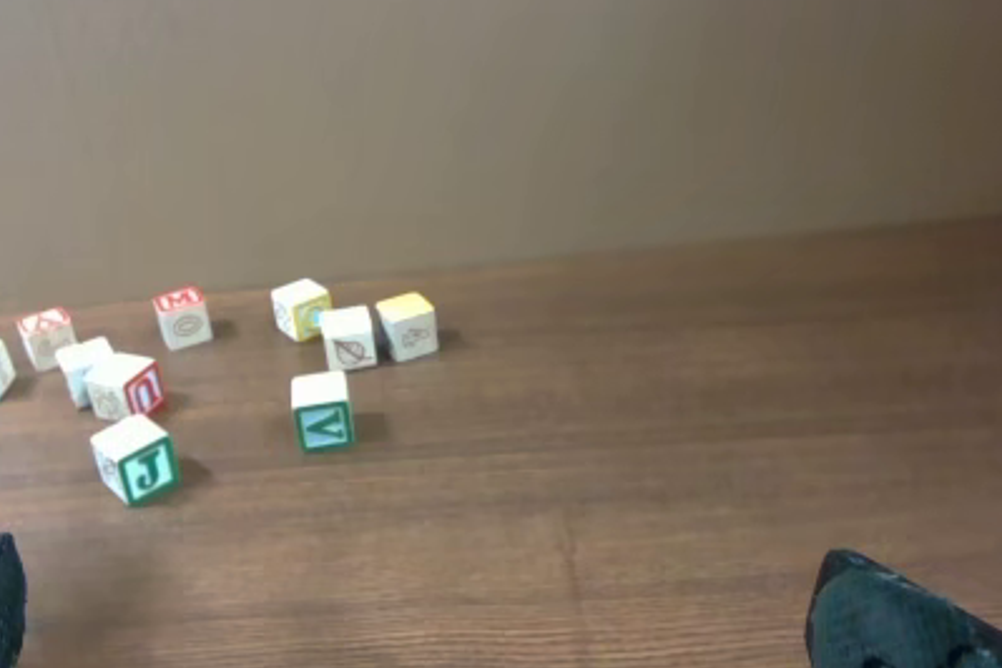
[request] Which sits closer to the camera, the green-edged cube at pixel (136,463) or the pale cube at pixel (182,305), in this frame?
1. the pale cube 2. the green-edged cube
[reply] 2
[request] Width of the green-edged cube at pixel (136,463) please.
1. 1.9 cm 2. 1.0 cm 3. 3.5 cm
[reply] 3
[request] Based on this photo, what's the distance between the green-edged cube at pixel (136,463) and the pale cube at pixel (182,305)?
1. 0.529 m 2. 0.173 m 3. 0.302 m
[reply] 2
